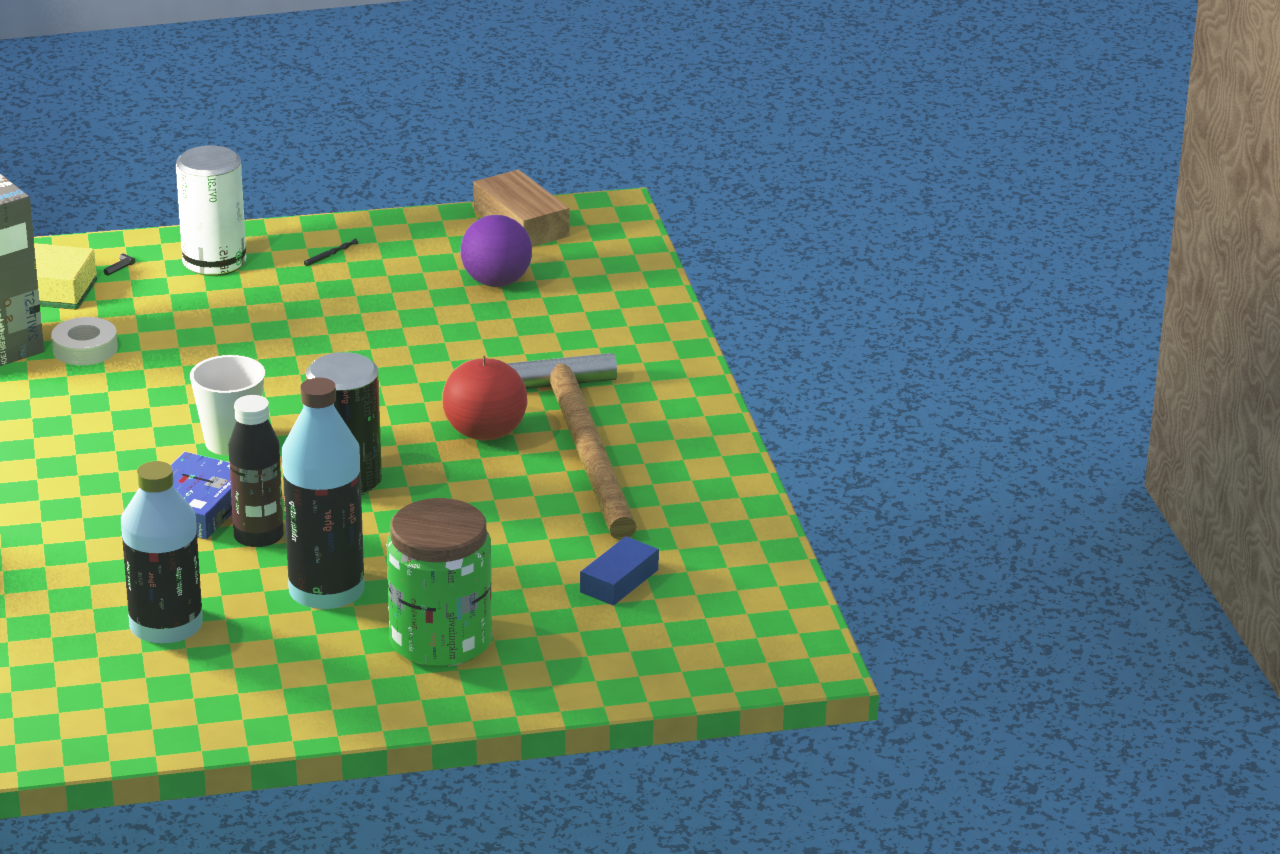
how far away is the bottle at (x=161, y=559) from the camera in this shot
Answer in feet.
Measured from the camera, the bottle at (x=161, y=559) is 9.1 feet away.

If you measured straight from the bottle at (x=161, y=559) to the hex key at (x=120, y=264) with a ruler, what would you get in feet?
Taking depth into account, the bottle at (x=161, y=559) and the hex key at (x=120, y=264) are 2.3 feet apart.

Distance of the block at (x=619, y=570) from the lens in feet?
The block at (x=619, y=570) sits 9.4 feet from the camera.

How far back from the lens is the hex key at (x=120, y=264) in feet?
From where the picture was taken, the hex key at (x=120, y=264) is about 11.1 feet away.

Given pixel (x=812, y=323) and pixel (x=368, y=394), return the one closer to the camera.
Checking pixel (x=812, y=323) against pixel (x=368, y=394), the one with less depth is pixel (x=368, y=394).

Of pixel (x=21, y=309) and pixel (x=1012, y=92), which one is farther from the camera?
Of pixel (x=1012, y=92) and pixel (x=21, y=309), the one with the larger depth is pixel (x=1012, y=92).

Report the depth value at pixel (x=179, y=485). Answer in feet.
Along the camera's viewing axis, pixel (x=179, y=485) is 9.7 feet out.

